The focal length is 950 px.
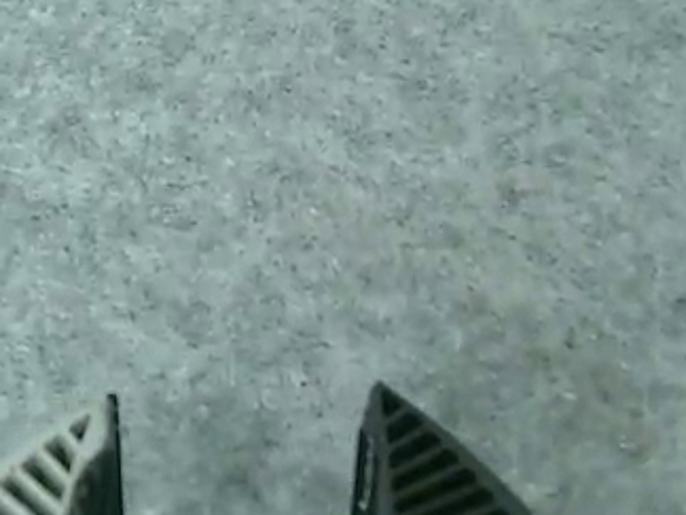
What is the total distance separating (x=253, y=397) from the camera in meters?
0.187

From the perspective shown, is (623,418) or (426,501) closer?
(426,501)

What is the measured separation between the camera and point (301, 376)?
0.192 meters

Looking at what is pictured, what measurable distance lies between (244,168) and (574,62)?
8.5 centimetres

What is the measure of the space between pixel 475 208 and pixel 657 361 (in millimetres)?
50

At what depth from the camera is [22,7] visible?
212mm

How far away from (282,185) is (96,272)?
45mm

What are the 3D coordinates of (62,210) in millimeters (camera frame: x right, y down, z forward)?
(-58, -10, 194)

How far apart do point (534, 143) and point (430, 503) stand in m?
0.129

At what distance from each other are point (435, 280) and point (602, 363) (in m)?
0.039

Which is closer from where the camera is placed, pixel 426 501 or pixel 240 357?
pixel 426 501

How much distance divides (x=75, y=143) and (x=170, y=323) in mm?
46

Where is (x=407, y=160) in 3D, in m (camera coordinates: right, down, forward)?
(0.014, -0.022, 0.217)

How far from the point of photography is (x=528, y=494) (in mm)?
193

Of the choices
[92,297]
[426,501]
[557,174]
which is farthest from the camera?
[557,174]

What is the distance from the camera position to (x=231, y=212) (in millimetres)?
202

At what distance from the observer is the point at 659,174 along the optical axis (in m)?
0.229

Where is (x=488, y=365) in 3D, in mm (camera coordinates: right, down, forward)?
(30, 22, 202)

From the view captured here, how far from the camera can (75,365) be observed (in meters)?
0.182

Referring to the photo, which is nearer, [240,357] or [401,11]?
[240,357]

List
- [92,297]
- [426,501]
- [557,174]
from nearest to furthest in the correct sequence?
[426,501]
[92,297]
[557,174]

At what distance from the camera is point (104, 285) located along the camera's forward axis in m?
0.190

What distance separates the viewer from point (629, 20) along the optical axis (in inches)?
9.65
